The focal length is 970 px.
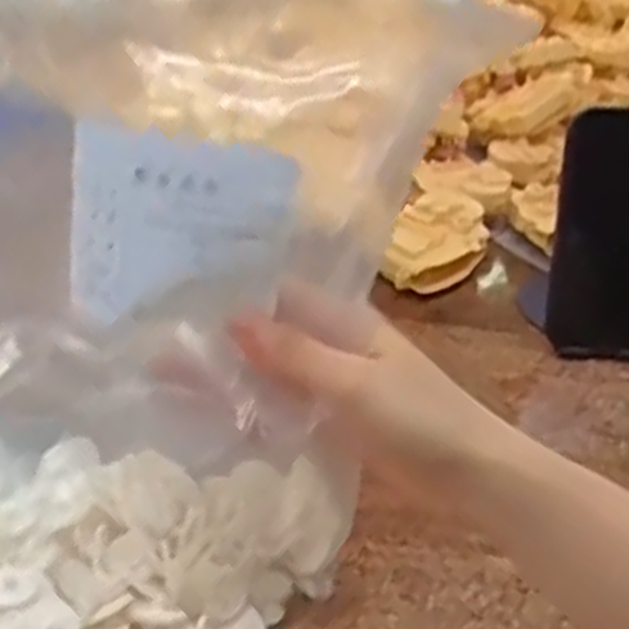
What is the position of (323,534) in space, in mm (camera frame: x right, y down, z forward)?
(4, 101, 447)

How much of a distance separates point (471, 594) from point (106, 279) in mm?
238

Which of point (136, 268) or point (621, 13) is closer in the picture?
point (136, 268)

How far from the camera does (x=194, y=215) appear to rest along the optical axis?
0.380 meters

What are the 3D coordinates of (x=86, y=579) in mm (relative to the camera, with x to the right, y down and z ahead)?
(-97, 114, 411)

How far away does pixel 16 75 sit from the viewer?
1.258 ft

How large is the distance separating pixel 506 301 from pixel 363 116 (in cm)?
34.2

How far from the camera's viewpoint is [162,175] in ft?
1.240

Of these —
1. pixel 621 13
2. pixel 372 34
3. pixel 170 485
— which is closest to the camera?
pixel 372 34

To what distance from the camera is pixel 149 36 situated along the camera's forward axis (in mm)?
386

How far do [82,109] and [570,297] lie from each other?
377mm

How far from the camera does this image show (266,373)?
0.400m

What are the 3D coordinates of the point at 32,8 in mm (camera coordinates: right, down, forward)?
(-110, -120, 377)

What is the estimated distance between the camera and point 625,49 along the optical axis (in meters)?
0.955

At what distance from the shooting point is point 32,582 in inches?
15.07

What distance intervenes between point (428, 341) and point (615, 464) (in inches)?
5.75

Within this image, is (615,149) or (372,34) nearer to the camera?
(372,34)

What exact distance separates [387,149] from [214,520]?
0.184 meters

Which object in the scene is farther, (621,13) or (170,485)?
(621,13)

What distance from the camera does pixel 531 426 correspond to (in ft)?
1.934

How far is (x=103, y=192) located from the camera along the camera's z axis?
1.274ft

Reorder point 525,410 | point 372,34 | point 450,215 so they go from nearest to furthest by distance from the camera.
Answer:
point 372,34, point 525,410, point 450,215

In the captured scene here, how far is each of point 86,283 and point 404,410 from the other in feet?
0.465
